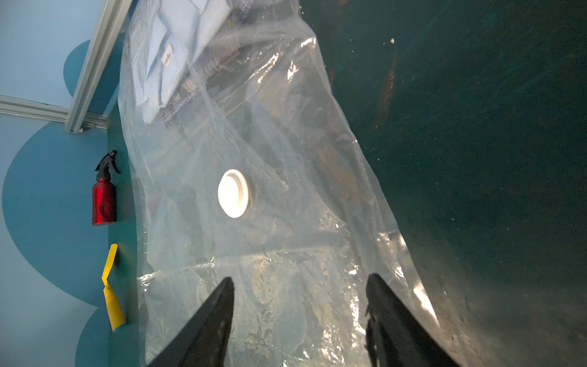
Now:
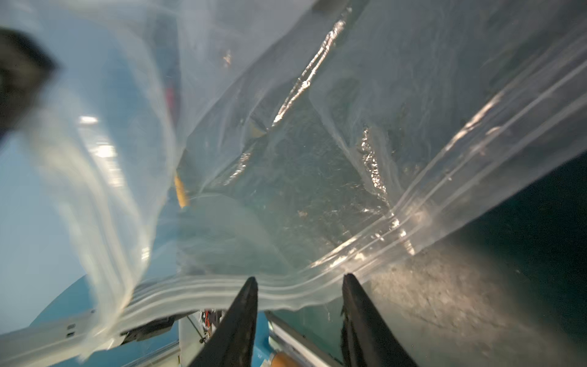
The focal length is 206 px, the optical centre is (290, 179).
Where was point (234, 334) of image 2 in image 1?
on the gripper
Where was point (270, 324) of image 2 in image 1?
out of view
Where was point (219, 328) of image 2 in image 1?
on the gripper
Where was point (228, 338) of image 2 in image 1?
on the gripper
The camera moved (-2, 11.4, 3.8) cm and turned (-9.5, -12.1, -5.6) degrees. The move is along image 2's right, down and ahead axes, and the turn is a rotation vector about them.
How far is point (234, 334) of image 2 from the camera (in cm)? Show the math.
In image 1: it moves with the camera, so can't triangulate
Estimated depth ≈ 6.4 cm
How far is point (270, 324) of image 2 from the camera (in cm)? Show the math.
In image 1: out of view, so can't triangulate
Estimated depth ≈ 26.5 cm
